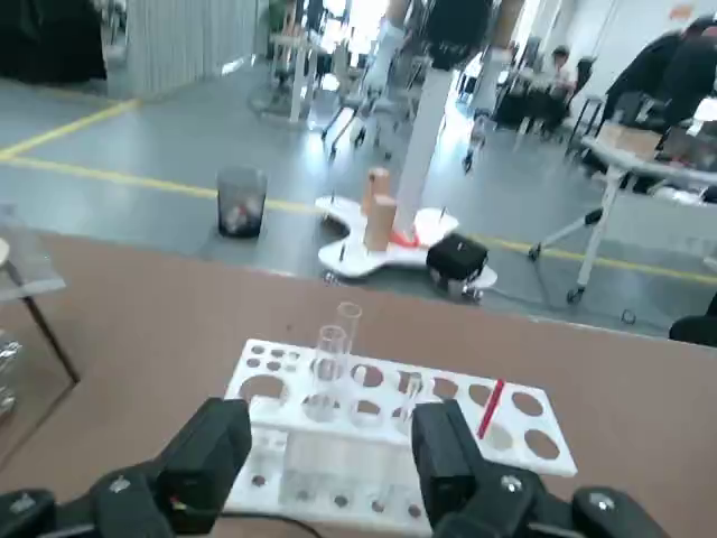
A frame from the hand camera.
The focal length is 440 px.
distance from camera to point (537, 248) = 2.59 meters
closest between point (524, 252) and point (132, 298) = point (132, 298)
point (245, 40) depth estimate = 6.94 meters
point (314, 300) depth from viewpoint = 0.53 meters
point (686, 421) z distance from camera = 0.47 meters
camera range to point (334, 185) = 3.05 meters
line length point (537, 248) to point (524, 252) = 0.10 meters
